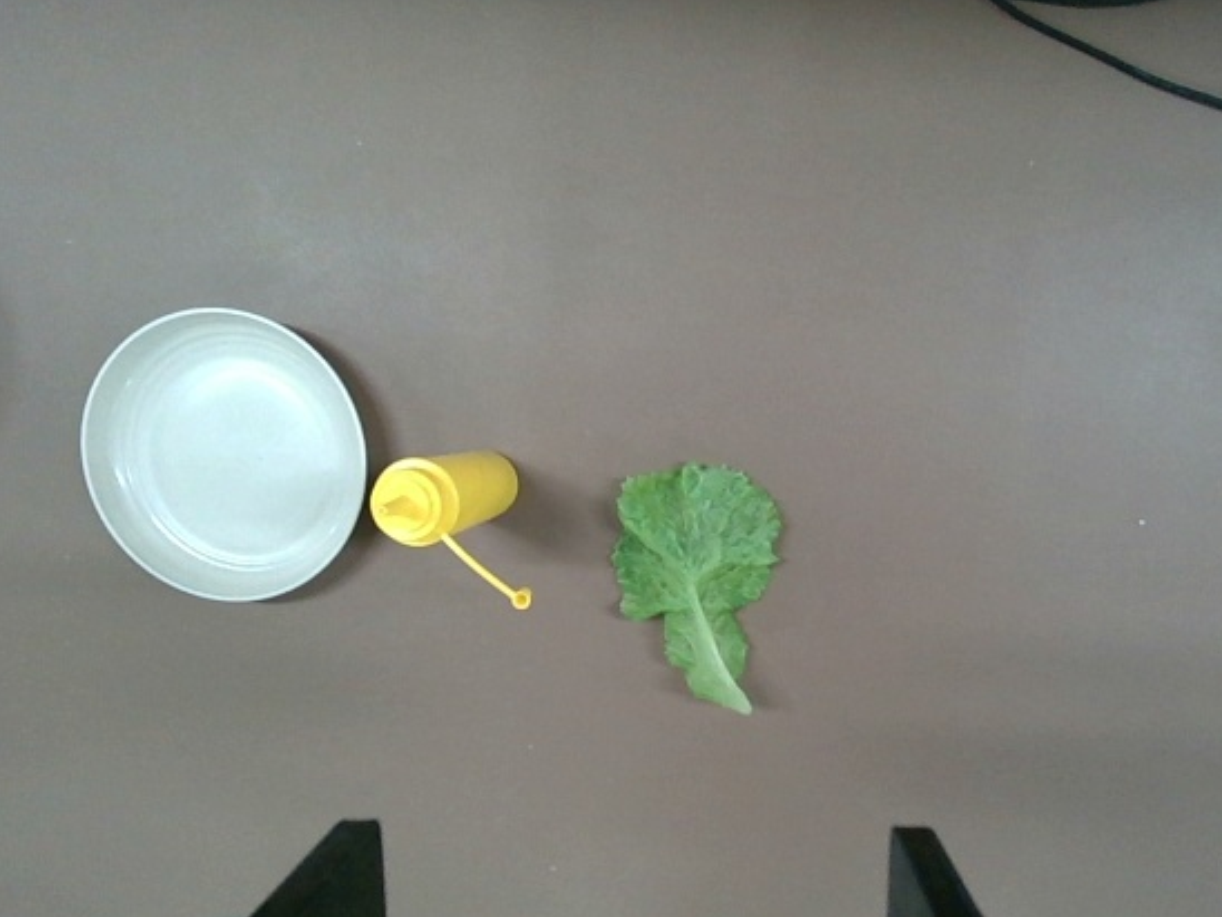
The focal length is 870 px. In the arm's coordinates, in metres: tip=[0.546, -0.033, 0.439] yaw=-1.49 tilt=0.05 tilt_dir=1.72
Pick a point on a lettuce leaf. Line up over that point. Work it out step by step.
Lettuce leaf: pixel (692, 556)
Where the gripper would land: (710, 545)
Gap right in the image ≈ -0.012 m
Gap up in the image ≈ -0.007 m
Image right, in the arm's axes = (cos(yaw), sin(yaw)) = (cos(-1.49), sin(-1.49)) = (0.081, -0.997)
Image up, in the arm's axes = (-sin(yaw), cos(yaw)) = (0.997, 0.081)
Move = gap right × image right + gap up × image up = -0.012 × (0.081, -0.997) + (-0.007) × (0.997, 0.081) = (-0.008, 0.011) m
New position = tip + move = (0.546, -0.033) + (-0.008, 0.011) = (0.538, -0.022) m
Length of the move = √((-0.008)² + 0.011²) = 0.014 m
Already lined up (within 0.02 m)? 0.014 < 0.02, so yes
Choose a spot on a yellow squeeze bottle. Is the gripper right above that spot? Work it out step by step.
Yellow squeeze bottle: pixel (424, 500)
Where the gripper would land: (710, 545)
Gap right in the image ≈ -0.149 m
Gap up in the image ≈ 0.042 m
Image right, in the arm's axes = (cos(yaw), sin(yaw)) = (cos(-1.49), sin(-1.49)) = (0.081, -0.997)
Image up, in the arm's axes = (-sin(yaw), cos(yaw)) = (0.997, 0.081)
Move = gap right × image right + gap up × image up = -0.149 × (0.081, -0.997) + 0.042 × (0.997, 0.081) = (0.030, 0.152) m
New position = tip + move = (0.546, -0.033) + (0.030, 0.152) = (0.576, 0.119) m
Length of the move = √(0.030² + 0.152²) = 0.155 m
Lined up (within 0.02 m)? 0.155 ≥ 0.02, so no
